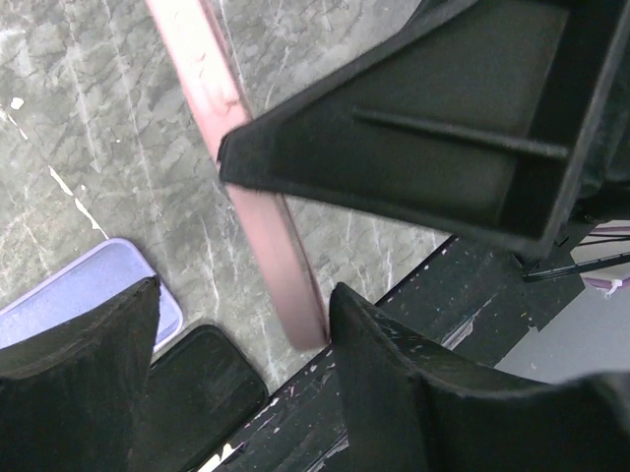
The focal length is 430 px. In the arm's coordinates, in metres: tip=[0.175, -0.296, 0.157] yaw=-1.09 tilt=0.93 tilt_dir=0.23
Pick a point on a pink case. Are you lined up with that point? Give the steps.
Pink case: at (264, 221)
Where the gripper would land if it went straight down: (244, 288)
Error right in the image ~ -0.004 m
Error up in the image ~ 0.022 m
Image right, in the arm's axes = (cos(yaw), sin(yaw)) = (cos(-1.09), sin(-1.09)) = (0.462, -0.887)
Image up, in the arm's axes = (-sin(yaw), cos(yaw)) = (0.887, 0.462)
Move = error right * image right + error up * image up = -0.004 * (0.462, -0.887) + 0.022 * (0.887, 0.462) = (0.018, 0.014) m
Goal = tip + move = (0.175, -0.296) + (0.018, 0.014) = (0.193, -0.282) m
Length of the move = sqrt(0.018**2 + 0.014**2) = 0.023 m
Lined up (within 0.02 m)? 0.023 >= 0.02, so no
